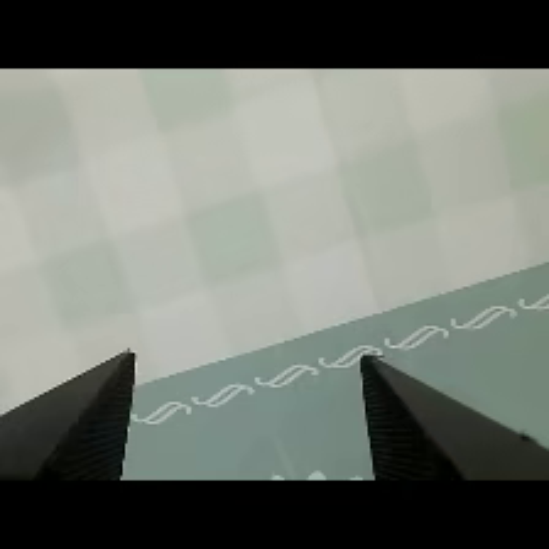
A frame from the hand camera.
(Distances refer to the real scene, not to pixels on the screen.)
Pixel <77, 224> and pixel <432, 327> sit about 0.187 m from each other.
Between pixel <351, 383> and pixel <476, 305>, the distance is 0.075 m.
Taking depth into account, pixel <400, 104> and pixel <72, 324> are 0.198 m apart.
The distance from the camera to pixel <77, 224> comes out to 0.296 m.
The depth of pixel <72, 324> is 0.305 m.
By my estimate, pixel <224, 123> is 0.285 m from the camera.
